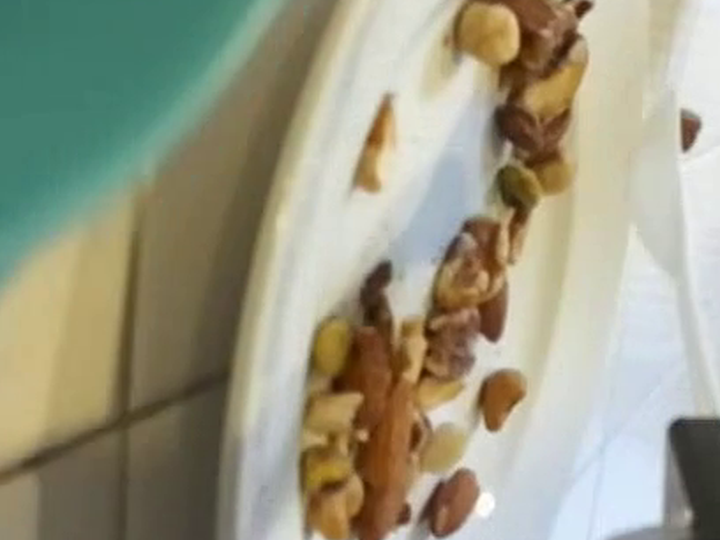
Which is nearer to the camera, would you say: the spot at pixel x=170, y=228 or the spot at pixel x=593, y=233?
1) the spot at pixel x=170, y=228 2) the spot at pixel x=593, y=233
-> 1)
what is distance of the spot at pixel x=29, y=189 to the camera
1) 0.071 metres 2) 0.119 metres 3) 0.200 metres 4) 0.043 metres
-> 1)
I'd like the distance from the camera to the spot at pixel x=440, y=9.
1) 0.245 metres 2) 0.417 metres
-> 1)
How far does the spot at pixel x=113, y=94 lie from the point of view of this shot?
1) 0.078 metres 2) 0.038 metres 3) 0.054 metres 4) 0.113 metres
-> 1)
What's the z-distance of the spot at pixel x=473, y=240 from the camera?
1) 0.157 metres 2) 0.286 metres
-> 2)
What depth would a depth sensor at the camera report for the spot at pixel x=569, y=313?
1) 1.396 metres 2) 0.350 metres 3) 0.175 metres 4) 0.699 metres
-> 2)
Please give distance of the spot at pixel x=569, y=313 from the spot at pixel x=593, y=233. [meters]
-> 0.023 metres
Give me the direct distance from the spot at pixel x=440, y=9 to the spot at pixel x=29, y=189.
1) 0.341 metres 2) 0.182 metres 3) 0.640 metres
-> 2)
